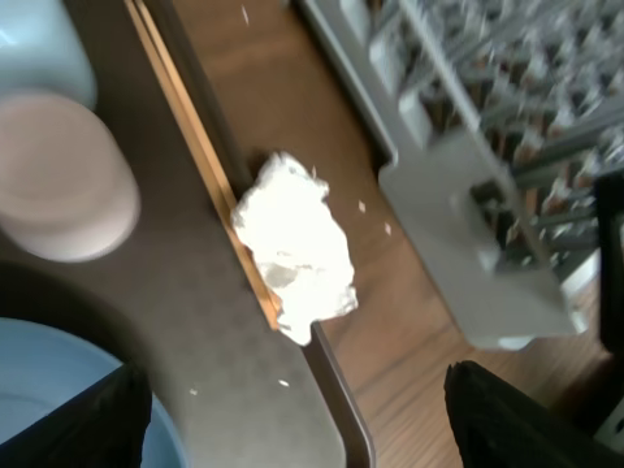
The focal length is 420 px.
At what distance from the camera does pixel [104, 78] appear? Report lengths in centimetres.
26.4 cm
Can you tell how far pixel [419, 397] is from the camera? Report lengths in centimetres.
31.9 cm
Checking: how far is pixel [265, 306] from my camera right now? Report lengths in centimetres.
27.9 cm
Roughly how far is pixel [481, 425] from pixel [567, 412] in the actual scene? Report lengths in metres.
0.366 m
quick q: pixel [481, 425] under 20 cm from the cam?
Yep
